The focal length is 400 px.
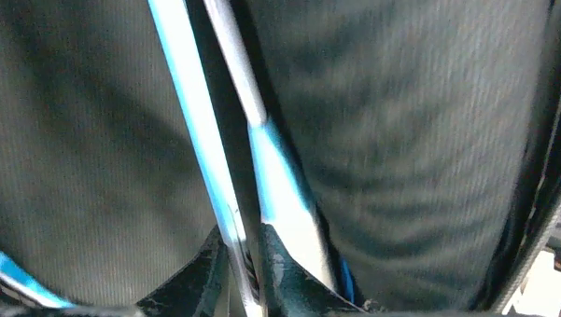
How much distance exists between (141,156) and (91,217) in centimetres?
2.9

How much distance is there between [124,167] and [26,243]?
0.136 feet

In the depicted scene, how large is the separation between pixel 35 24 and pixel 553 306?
115.1 centimetres

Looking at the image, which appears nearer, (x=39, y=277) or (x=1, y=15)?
(x=1, y=15)

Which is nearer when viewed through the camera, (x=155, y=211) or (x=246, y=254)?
(x=246, y=254)

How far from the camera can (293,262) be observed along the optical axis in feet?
0.335

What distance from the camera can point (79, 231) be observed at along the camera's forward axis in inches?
5.44

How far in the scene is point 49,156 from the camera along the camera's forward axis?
0.125 metres

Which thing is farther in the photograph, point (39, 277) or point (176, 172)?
point (176, 172)

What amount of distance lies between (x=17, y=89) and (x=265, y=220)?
0.085 meters

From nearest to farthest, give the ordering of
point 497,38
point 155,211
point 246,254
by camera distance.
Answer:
point 497,38
point 246,254
point 155,211

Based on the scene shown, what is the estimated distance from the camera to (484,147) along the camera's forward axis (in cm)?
10.2

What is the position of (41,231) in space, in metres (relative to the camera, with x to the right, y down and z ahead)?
(-0.080, 0.025, 0.128)

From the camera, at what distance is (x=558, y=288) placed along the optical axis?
3.183ft

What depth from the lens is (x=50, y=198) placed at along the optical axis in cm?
12.8

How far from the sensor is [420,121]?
0.099 metres

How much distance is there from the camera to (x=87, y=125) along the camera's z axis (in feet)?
0.432

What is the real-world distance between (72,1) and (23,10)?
0.015 metres

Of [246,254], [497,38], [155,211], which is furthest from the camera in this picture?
[155,211]

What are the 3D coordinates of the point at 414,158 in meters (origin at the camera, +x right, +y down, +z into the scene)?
(0.034, 0.000, 0.105)

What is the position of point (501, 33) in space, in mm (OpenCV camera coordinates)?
(45, -26, 88)

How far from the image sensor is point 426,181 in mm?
108
